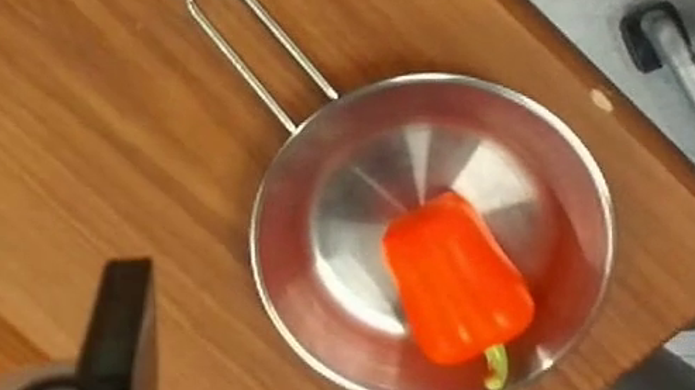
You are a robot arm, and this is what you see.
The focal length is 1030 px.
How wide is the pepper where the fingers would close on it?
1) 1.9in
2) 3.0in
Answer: 1
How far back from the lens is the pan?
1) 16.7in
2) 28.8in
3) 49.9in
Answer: 1
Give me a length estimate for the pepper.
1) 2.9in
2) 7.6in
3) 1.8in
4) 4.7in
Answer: 1
